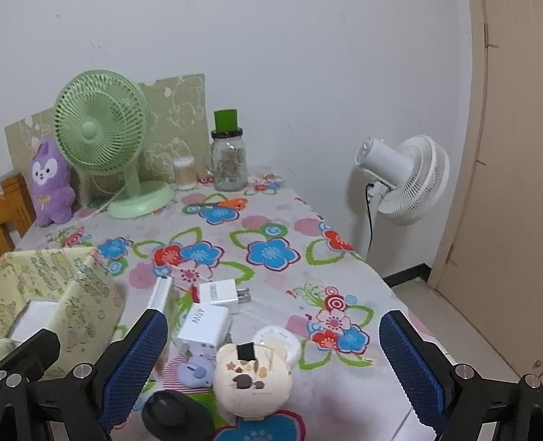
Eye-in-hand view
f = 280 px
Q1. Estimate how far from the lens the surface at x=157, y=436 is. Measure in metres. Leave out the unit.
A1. 0.174

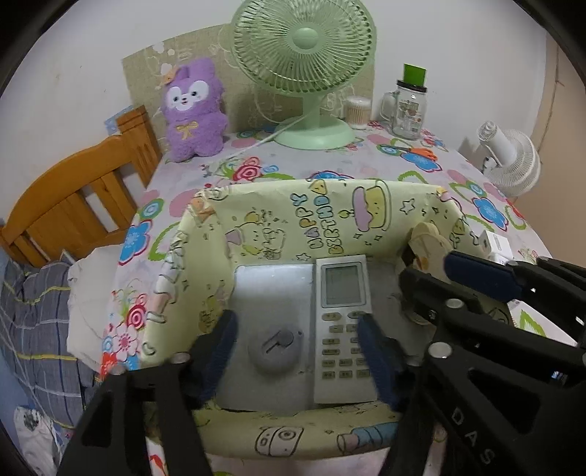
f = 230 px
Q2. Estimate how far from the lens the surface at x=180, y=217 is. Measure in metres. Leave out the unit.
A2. 0.285

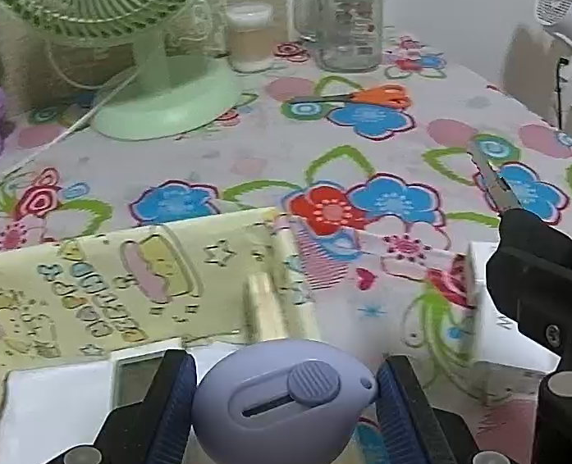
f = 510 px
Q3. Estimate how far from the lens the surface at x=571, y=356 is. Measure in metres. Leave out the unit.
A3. 0.081

